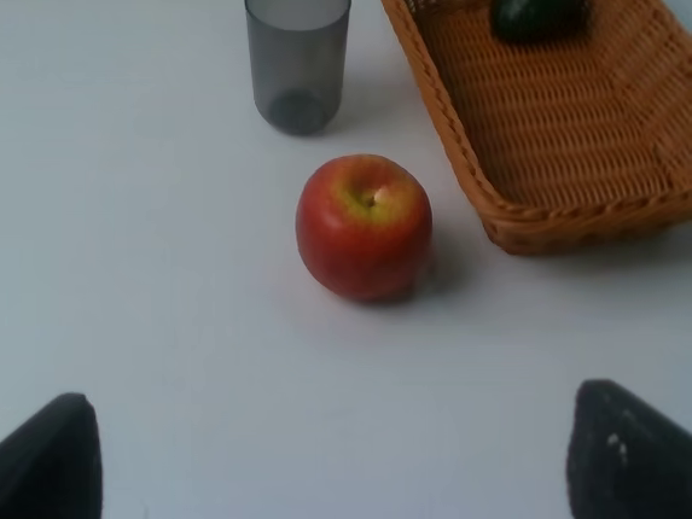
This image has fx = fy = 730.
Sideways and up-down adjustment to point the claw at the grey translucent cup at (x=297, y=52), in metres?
left: 0.011, up: 0.001
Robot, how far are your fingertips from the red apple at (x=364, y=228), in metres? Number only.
0.262
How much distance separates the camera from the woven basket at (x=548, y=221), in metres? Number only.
0.391
